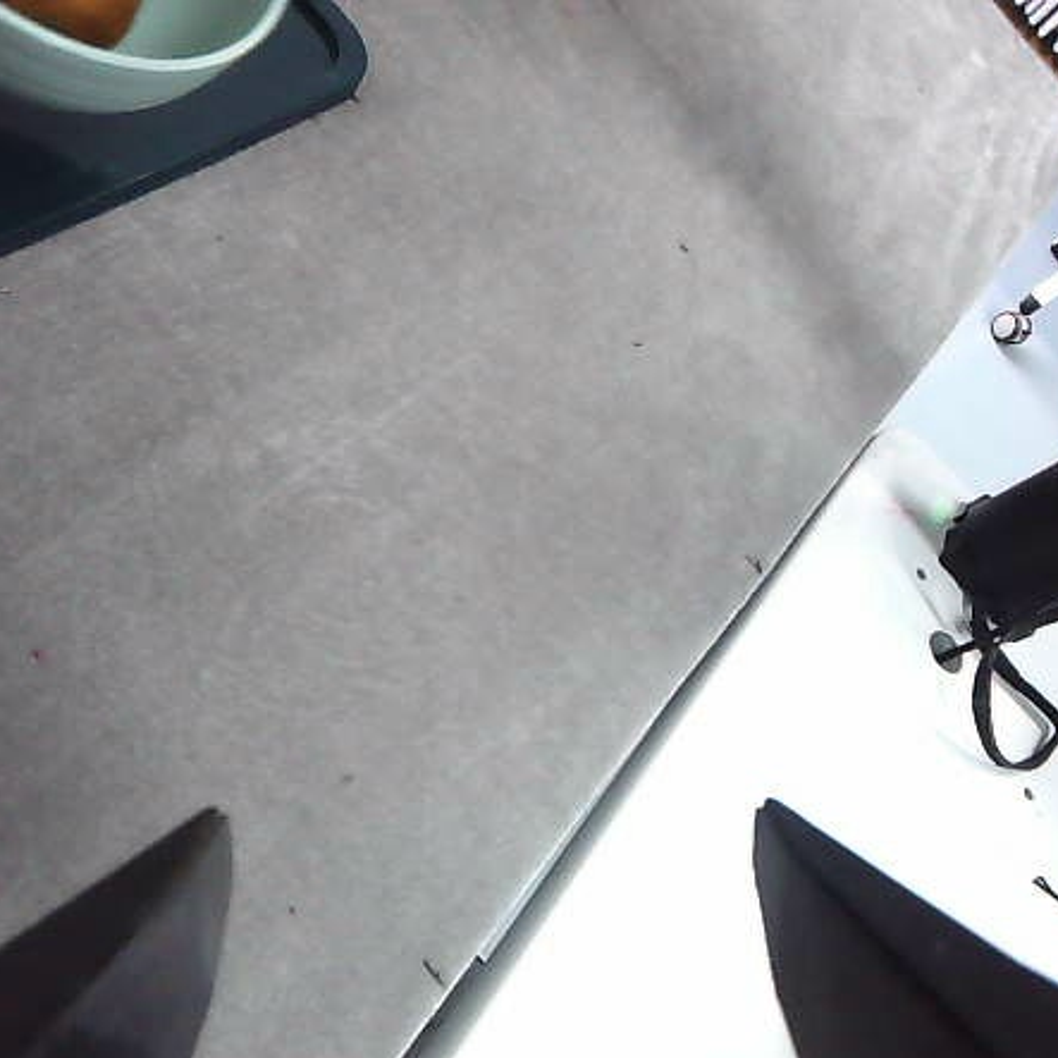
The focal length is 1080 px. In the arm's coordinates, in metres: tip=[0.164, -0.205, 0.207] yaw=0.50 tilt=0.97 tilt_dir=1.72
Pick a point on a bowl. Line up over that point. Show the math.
Bowl: at (99, 77)
Where the gripper would land: (160, 1040)
Gap right in the picture ≈ -0.066 m
Gap up in the picture ≈ 0.211 m
Picture right, in the arm's axes = (cos(yaw), sin(yaw)) = (cos(0.50), sin(0.50)) = (0.878, 0.479)
Picture up, in the arm's axes = (-sin(yaw), cos(yaw)) = (-0.479, 0.878)
Move = gap right × picture right + gap up × picture up = -0.066 × (0.878, 0.479) + 0.211 × (-0.479, 0.878) = (-0.159, 0.154) m
Goal = tip + move = (0.164, -0.205) + (-0.159, 0.154) = (0.005, -0.051) m
Length of the move = √((-0.159)² + 0.154²) = 0.221 m
Lined up to begin with (within 0.02 m)? 0.221 ≥ 0.02, so no
